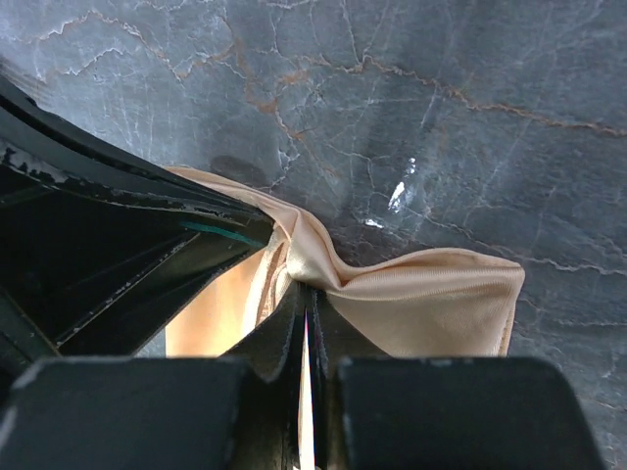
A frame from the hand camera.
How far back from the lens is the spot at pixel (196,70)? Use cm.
15.7 centimeters

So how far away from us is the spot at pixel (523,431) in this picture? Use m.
0.031 meters

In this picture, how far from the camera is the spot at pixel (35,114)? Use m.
0.093 meters

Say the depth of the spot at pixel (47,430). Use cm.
3.1 centimeters

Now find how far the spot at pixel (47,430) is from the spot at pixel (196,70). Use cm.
15.4 centimeters

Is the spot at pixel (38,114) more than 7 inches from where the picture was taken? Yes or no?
No

